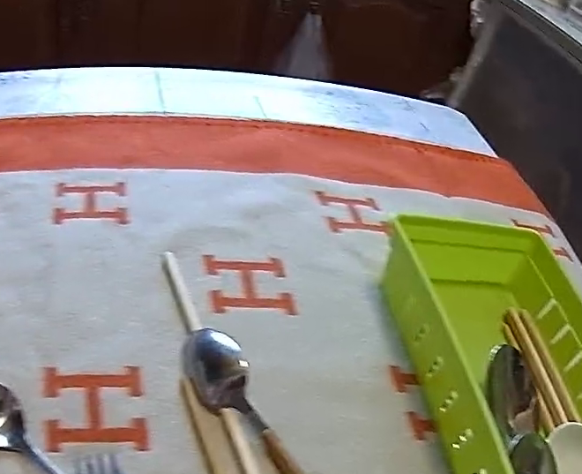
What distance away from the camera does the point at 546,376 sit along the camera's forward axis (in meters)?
0.296

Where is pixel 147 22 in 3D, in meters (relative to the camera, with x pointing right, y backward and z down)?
(-0.242, -0.919, -0.405)

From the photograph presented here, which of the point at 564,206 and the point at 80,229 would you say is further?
the point at 564,206

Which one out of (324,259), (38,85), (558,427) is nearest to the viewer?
(558,427)

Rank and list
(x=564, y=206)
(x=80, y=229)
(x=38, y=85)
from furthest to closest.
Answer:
(x=564, y=206)
(x=38, y=85)
(x=80, y=229)

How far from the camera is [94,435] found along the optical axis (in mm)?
213

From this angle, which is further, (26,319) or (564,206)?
(564,206)

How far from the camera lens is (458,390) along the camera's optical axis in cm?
23.6

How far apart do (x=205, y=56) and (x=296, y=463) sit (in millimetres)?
906

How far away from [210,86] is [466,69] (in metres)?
0.751

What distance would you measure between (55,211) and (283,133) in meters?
0.195

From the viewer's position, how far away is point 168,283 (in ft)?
0.951

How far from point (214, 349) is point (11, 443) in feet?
0.338

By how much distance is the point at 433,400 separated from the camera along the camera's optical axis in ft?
0.854

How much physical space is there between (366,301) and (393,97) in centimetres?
32.6

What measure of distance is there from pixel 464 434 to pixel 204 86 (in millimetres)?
379

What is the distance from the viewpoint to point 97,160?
36.4 centimetres

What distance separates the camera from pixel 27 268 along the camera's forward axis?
0.906ft

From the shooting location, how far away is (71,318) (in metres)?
0.258

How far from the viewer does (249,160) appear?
0.398 meters

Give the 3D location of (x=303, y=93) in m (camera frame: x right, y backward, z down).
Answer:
(0.015, -0.522, -0.142)

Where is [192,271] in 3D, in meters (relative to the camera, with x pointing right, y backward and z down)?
(-0.055, -0.300, 0.019)

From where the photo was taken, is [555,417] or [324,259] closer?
[555,417]
